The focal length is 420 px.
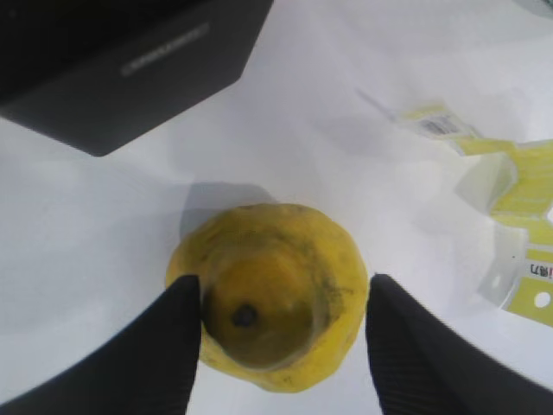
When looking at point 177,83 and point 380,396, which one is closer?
point 380,396

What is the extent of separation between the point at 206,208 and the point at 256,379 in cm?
7.5

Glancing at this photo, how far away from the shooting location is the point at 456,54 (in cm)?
21.2

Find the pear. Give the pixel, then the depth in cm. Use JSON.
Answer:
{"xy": [276, 328], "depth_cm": 10.4}

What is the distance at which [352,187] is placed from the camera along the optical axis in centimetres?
20.0

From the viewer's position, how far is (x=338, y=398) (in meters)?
0.20

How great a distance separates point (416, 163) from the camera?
0.21 m

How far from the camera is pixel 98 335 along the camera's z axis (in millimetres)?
176

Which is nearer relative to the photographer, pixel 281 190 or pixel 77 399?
pixel 77 399

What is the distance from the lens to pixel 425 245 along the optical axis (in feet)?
0.68

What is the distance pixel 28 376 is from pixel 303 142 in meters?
0.15

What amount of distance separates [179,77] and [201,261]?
0.06 metres

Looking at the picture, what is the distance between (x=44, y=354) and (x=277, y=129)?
0.13 meters

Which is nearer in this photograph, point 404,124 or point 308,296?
point 308,296

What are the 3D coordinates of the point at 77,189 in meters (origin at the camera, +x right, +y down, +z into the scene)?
(-0.082, -0.001, 0.175)

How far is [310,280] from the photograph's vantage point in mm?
120

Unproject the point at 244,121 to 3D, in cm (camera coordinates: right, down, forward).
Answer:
(-1.5, -3.2, 19.0)

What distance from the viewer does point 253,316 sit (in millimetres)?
103
